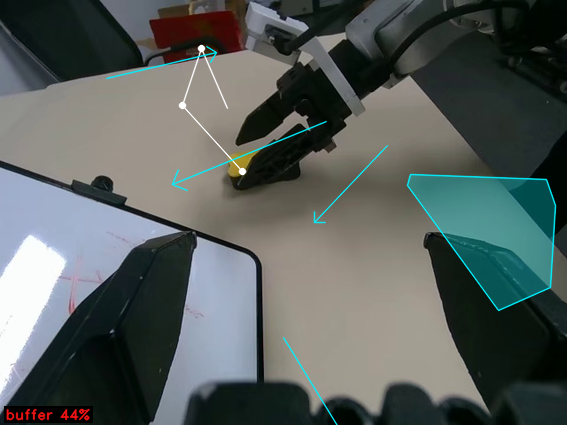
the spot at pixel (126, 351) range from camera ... 6 centimeters.
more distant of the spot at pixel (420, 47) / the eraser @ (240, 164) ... The eraser @ (240, 164).
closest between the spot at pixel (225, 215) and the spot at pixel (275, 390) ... The spot at pixel (275, 390).
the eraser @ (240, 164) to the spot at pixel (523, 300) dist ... 31 centimeters.
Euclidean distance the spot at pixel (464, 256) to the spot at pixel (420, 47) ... 25 centimeters.
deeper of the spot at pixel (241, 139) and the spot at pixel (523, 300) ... The spot at pixel (241, 139).
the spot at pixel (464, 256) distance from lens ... 8 centimeters.
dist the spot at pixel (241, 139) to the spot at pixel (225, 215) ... 8 centimeters.
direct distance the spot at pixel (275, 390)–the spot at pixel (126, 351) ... 3 centimeters.
